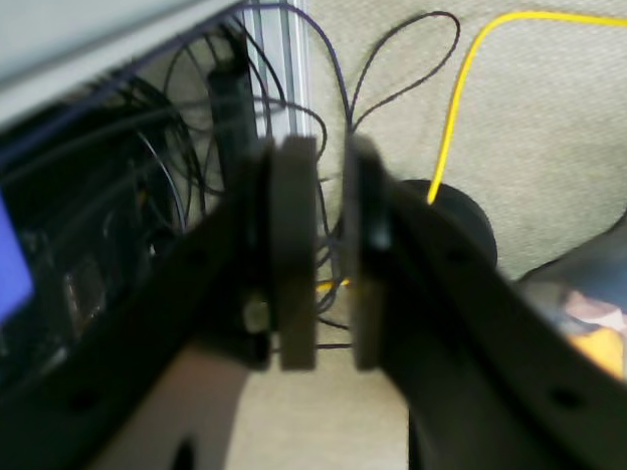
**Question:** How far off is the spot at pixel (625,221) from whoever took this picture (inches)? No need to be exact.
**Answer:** 27 inches.

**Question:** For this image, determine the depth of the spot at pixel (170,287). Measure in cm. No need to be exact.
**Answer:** 8 centimeters.

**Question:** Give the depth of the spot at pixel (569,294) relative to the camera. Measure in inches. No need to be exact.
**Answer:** 26 inches.

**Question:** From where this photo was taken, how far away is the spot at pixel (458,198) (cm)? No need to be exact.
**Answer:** 69 centimeters.

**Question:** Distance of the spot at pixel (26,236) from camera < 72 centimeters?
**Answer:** Yes.

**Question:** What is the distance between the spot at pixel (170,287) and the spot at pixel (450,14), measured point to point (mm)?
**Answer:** 580 millimeters.

